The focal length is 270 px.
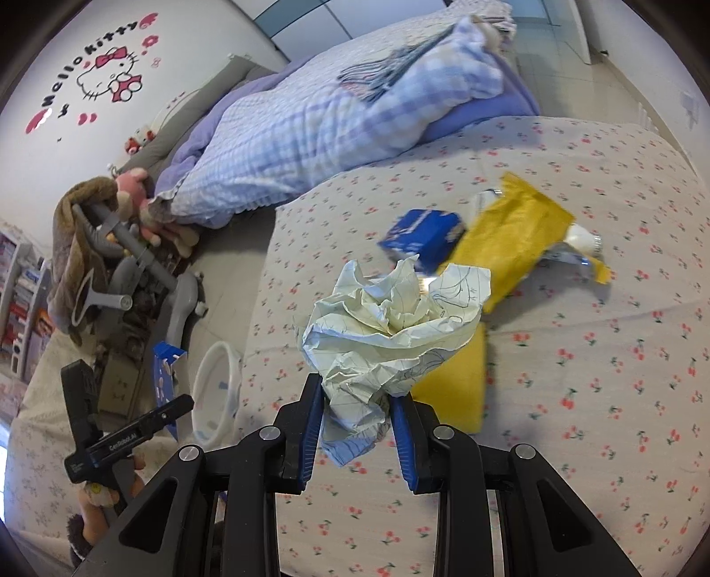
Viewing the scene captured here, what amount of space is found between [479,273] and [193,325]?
4.608 feet

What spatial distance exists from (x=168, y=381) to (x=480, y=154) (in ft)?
1.540

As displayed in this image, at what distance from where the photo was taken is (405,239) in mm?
256

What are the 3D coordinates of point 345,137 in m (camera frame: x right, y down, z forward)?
(-0.019, -0.289, 0.387)

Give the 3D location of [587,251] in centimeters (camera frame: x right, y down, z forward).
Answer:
(20.1, -5.4, 17.3)

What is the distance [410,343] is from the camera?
0.311 ft

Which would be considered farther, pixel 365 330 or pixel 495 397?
pixel 495 397

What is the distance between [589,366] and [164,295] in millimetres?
1890

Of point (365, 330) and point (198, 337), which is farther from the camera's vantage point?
point (198, 337)

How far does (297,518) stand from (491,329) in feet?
0.904

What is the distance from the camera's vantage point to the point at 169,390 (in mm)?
229

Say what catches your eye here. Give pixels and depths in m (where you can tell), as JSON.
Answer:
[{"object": "yellow wrapper", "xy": [515, 235], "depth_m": 0.187}, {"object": "cherry-print tablecloth", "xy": [599, 400]}, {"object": "bin", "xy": [218, 386], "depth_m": 0.495}]

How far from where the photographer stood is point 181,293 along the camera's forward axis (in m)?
1.172

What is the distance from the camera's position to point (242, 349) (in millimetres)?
904

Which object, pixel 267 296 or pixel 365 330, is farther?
pixel 267 296

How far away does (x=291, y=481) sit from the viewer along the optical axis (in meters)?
0.062

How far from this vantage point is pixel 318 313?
11.4 centimetres

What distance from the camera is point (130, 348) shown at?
4.431 ft
